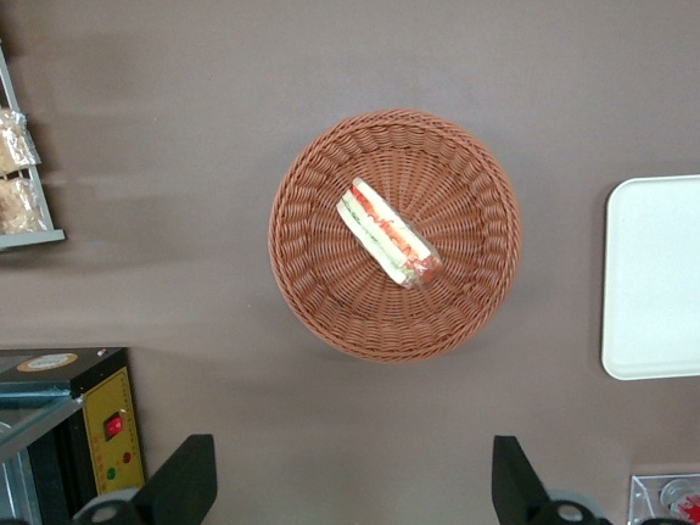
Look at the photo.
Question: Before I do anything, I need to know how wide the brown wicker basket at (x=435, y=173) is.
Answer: 29 centimetres

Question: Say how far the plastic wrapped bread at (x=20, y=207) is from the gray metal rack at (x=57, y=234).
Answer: 5 centimetres

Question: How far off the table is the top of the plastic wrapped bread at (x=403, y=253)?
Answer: 13 centimetres

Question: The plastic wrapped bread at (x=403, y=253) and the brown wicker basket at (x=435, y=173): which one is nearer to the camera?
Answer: the plastic wrapped bread

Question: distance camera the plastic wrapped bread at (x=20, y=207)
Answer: 56 centimetres

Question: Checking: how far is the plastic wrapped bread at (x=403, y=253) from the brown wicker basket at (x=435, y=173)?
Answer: 14 centimetres

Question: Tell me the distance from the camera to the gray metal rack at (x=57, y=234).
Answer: 58 centimetres

